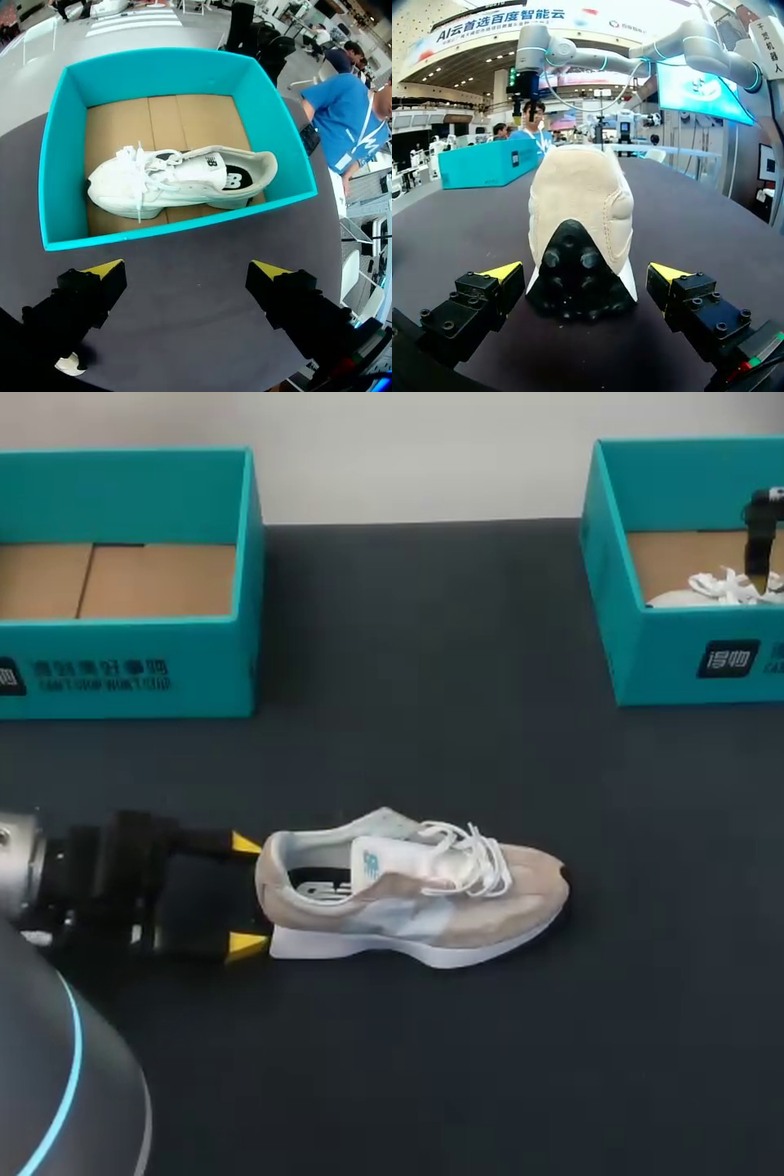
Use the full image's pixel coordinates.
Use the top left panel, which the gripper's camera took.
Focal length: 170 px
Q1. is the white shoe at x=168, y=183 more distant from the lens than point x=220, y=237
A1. no

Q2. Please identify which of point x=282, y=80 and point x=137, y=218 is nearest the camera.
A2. point x=137, y=218

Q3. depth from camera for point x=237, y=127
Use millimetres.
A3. Estimated at 367 millimetres.

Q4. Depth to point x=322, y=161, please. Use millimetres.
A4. It's 438 millimetres away.

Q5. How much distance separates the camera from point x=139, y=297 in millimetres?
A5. 259 millimetres.

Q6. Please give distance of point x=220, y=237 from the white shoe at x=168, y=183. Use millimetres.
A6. Looks like 161 millimetres.

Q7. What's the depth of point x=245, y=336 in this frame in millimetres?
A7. Point x=245, y=336 sits about 283 millimetres away.

